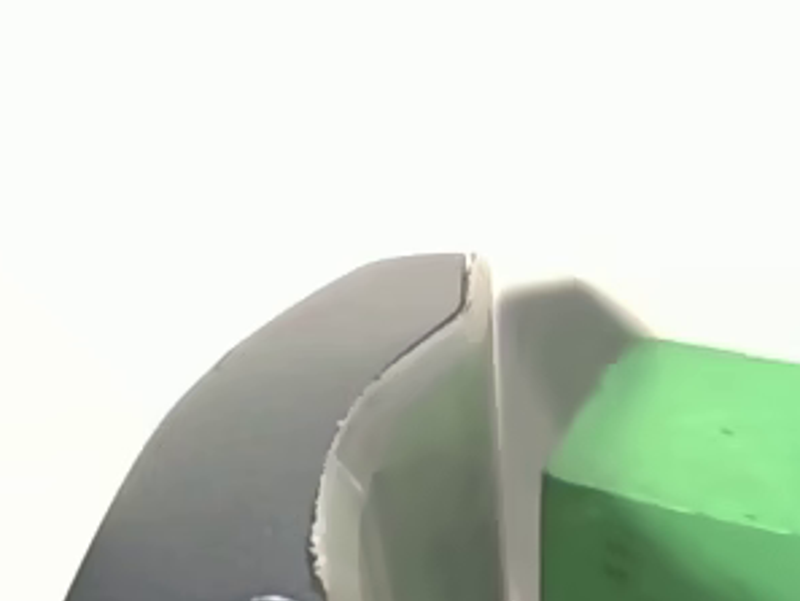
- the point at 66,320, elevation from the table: 0.0cm
